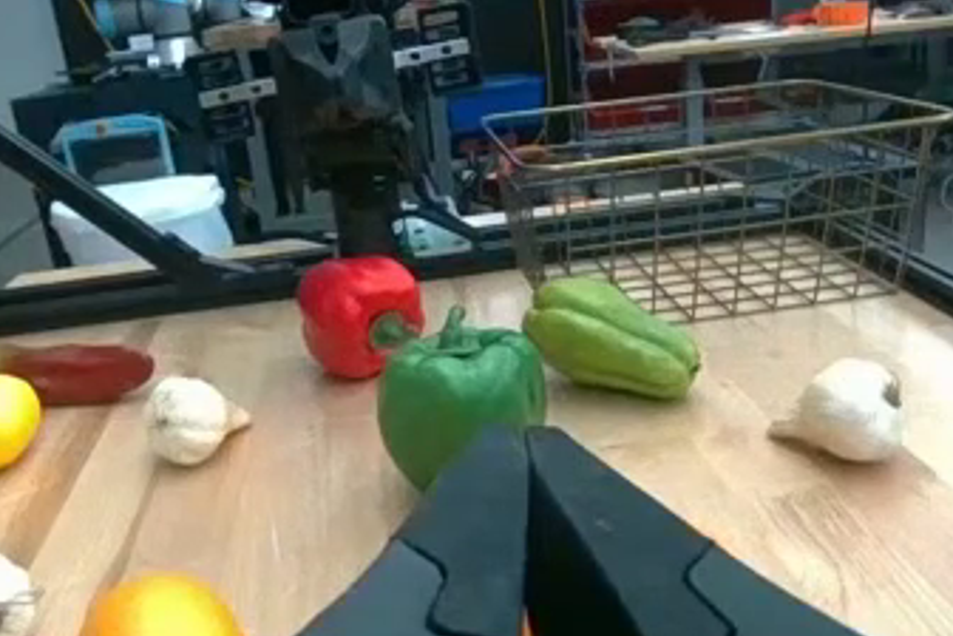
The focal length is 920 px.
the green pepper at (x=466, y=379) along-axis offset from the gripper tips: 27.3 centimetres
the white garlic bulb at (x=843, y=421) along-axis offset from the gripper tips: 28.1 centimetres
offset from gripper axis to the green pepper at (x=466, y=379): Left 0.2 centimetres, down 11.8 centimetres
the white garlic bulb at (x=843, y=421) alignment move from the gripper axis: Right 17.3 centimetres, down 14.4 centimetres
